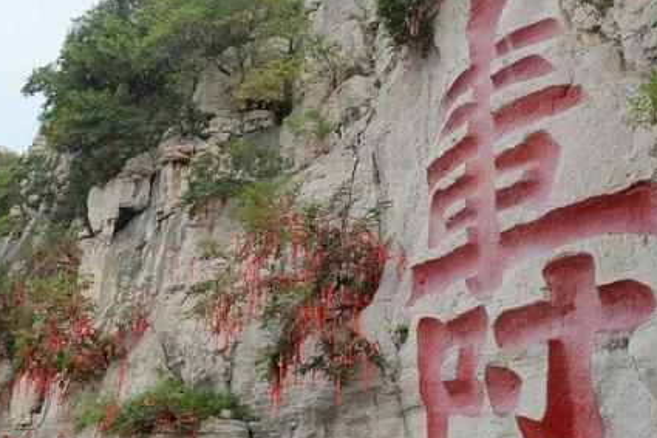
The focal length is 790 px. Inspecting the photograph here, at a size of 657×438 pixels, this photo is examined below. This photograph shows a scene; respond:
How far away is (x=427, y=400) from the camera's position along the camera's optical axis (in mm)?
6229

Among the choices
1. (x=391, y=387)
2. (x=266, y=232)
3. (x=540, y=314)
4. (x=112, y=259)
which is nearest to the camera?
(x=540, y=314)

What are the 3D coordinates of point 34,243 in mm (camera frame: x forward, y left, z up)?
(13749, 5160, -434)

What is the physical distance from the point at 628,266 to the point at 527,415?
3.81 feet

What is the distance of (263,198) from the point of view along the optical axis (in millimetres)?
9420

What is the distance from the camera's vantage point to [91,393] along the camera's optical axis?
991 centimetres

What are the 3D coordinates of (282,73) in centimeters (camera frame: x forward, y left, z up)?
(1135, 66, 207)

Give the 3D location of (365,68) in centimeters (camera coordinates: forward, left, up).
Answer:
(1042, -48, 196)

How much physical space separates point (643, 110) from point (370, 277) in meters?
3.05

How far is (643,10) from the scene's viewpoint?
17.5 feet

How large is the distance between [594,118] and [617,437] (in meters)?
2.13

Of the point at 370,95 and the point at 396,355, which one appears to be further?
the point at 370,95

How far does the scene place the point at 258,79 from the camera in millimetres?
11281

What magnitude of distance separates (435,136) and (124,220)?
6.29m

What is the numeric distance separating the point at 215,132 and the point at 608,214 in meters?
7.58

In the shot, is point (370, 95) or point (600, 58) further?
point (370, 95)

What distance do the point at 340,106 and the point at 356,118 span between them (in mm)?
598

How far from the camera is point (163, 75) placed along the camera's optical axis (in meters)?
12.6

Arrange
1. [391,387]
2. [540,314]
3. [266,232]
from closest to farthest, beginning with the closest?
[540,314] < [391,387] < [266,232]

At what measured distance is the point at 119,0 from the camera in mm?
14681

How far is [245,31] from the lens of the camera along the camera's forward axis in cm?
1216

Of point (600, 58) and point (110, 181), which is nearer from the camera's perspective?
point (600, 58)

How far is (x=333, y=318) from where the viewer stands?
7.17 meters
